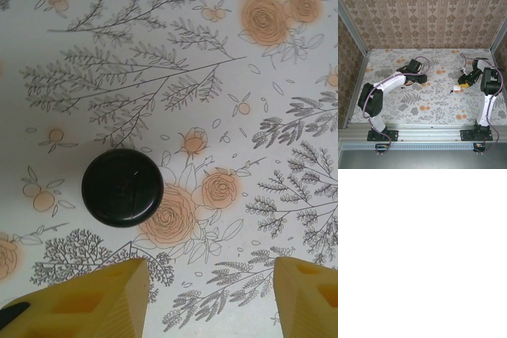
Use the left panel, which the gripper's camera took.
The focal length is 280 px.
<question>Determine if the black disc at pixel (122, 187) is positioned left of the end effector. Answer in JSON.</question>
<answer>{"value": true}</answer>
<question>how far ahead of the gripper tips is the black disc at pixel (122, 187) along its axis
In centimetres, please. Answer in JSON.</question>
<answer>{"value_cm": 7.3}</answer>
